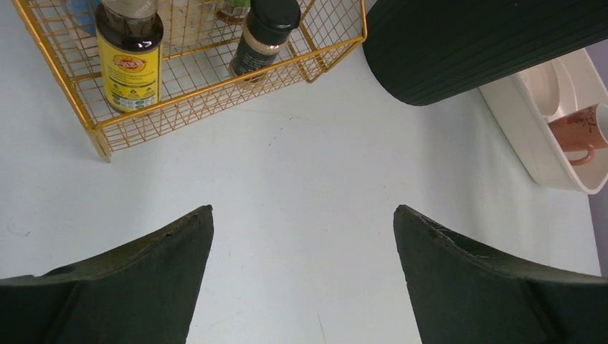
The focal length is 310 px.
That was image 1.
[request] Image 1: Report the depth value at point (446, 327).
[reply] Point (446, 327) has a depth from the camera of 9.3 cm.
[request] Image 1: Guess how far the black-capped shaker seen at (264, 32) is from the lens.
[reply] The black-capped shaker seen at (264, 32) has a depth from the camera of 24.5 cm.
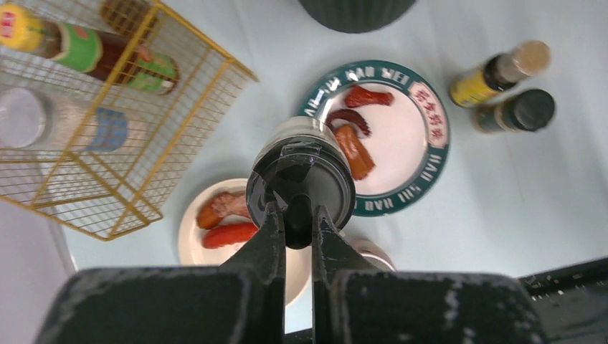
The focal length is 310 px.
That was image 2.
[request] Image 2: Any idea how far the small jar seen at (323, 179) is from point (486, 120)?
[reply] Between the small jar seen at (323, 179) and point (486, 120), the distance is 28.9 cm.
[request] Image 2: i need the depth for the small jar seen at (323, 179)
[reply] The distance from the camera to the small jar seen at (323, 179) comes out to 16.4 cm.
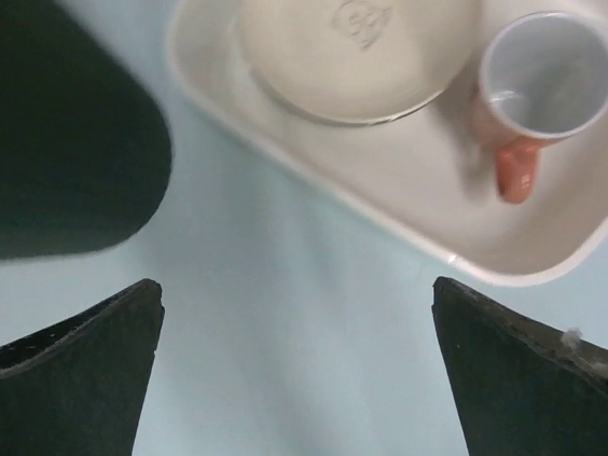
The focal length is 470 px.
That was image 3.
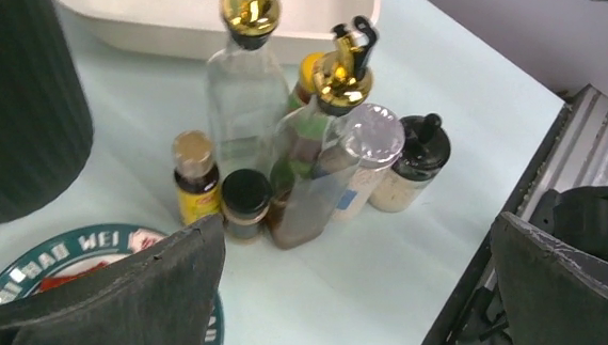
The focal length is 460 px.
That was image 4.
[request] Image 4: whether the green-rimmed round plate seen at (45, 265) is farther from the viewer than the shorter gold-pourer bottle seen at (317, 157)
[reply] yes
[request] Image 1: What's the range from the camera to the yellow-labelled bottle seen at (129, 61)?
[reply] In camera coordinates, the yellow-labelled bottle seen at (129, 61) has a depth of 19.4 cm.
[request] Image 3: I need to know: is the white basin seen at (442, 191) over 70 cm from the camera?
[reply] no
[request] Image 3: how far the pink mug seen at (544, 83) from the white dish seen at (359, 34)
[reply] The white dish seen at (359, 34) lies at a distance from the pink mug seen at (544, 83) of about 15.8 cm.
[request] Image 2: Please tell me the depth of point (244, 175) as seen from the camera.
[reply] The distance between the lens and point (244, 175) is 45.0 cm.
